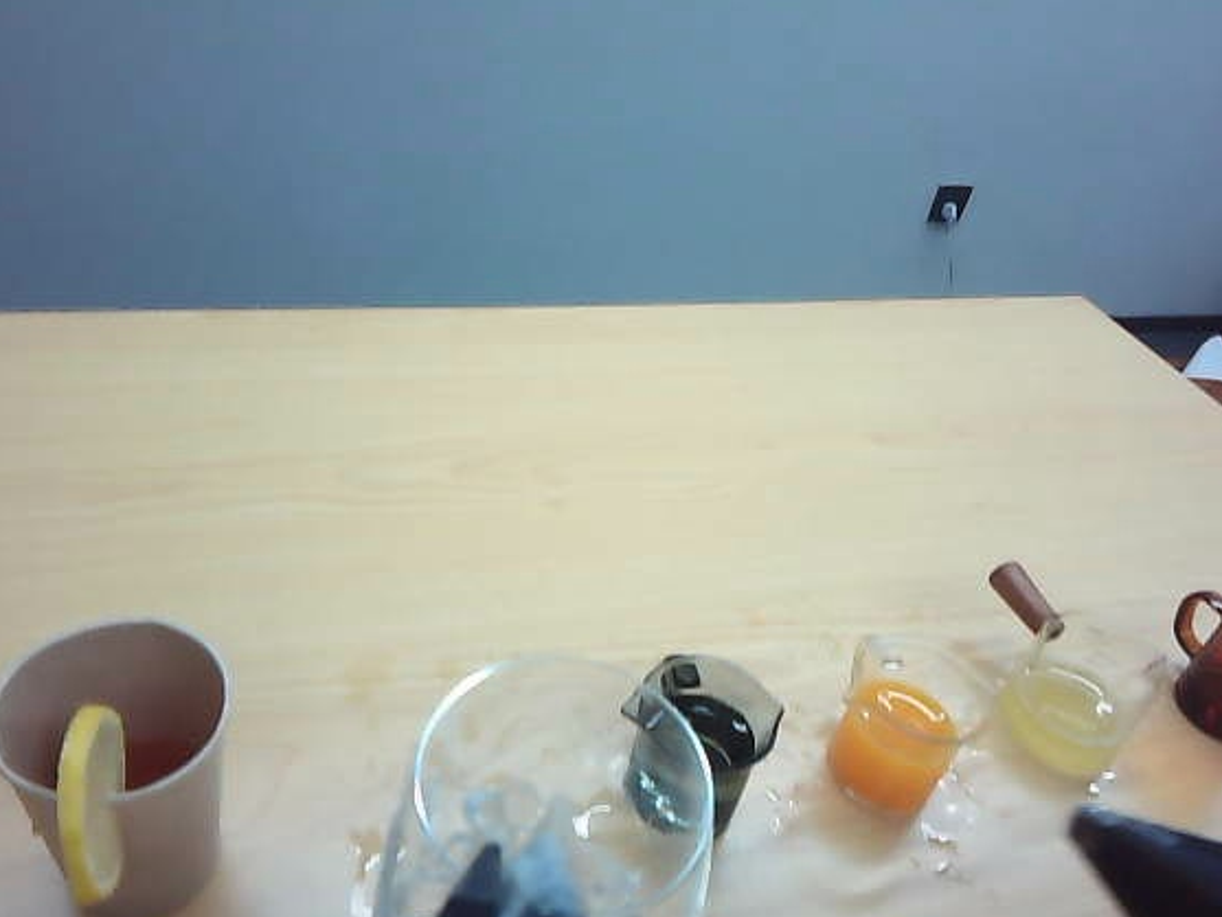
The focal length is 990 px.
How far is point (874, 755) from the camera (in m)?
0.45
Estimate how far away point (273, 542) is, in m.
0.53
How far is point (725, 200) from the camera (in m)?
2.04
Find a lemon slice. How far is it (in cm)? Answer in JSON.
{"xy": [91, 757], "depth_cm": 29.0}
